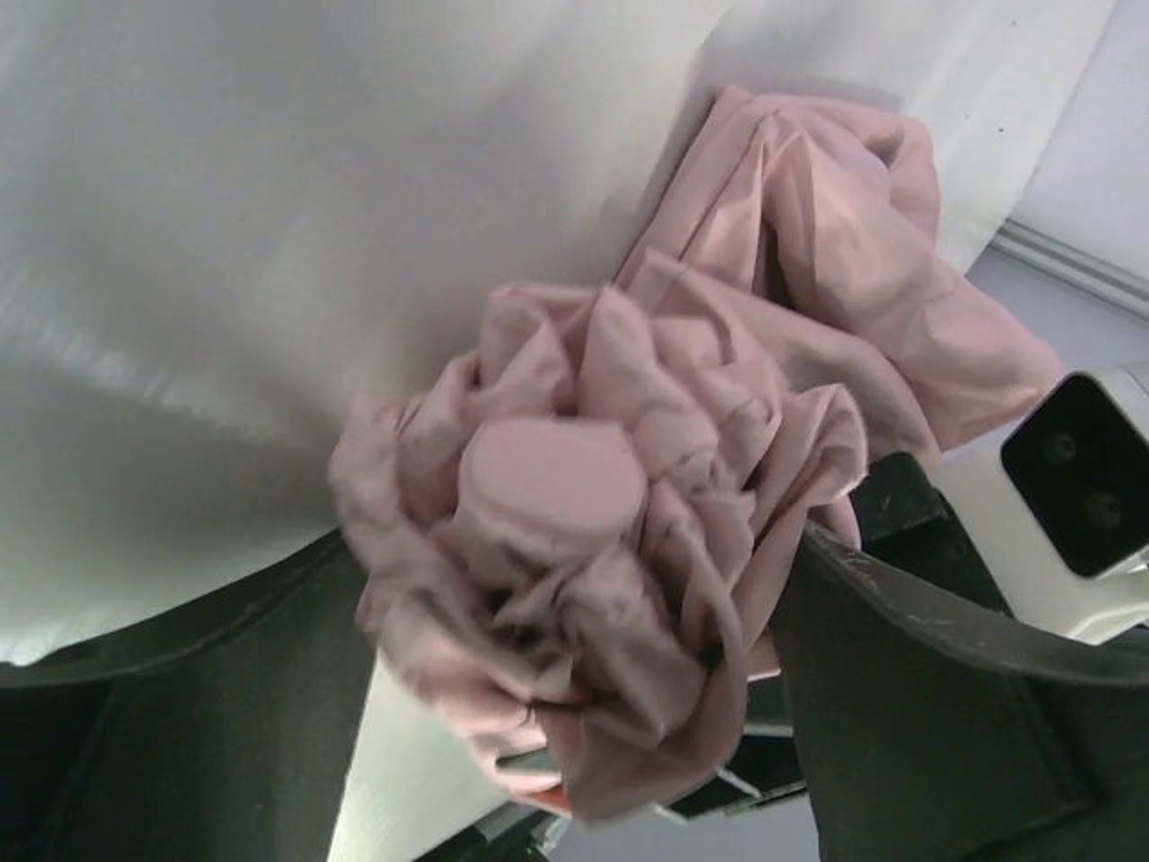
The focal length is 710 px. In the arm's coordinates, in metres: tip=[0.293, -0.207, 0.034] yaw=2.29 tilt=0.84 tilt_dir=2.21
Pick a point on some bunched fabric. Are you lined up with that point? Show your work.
Bunched fabric: pixel (593, 541)
Where the gripper would land if it went straight down: (476, 441)
Offset right in the picture ≈ -0.019 m, ignoring height (the point only appears right of the landing spot because of the viewpoint)
Offset up in the picture ≈ 0.046 m, ignoring height (the point only appears below the landing spot because of the viewpoint)
Picture right, in the arm's axes = (cos(yaw), sin(yaw)) = (cos(2.29), sin(2.29)) = (-0.659, 0.752)
Picture up, in the arm's axes = (-sin(yaw), cos(yaw)) = (-0.752, -0.659)
Move = offset right · picture right + offset up · picture up = -0.019 · (-0.659, 0.752) + 0.046 · (-0.752, -0.659) = (-0.022, -0.045) m
New position = tip + move = (0.293, -0.207) + (-0.022, -0.045) = (0.271, -0.252) m
Distance to move = √((-0.022)² + (-0.045)²) = 0.050 m
Lined up (within 0.02 m)? 0.050 ≥ 0.02, so no
